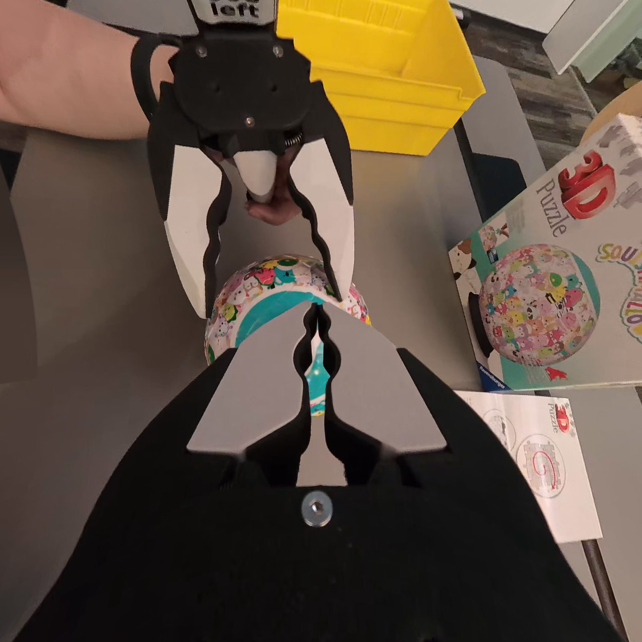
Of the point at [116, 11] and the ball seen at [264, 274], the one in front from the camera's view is the ball seen at [264, 274].
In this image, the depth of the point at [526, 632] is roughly 0.037 m.
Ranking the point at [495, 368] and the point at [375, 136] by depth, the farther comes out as the point at [375, 136].
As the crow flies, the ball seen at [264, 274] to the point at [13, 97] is 0.311 m.
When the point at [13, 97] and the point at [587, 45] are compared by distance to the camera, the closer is the point at [13, 97].
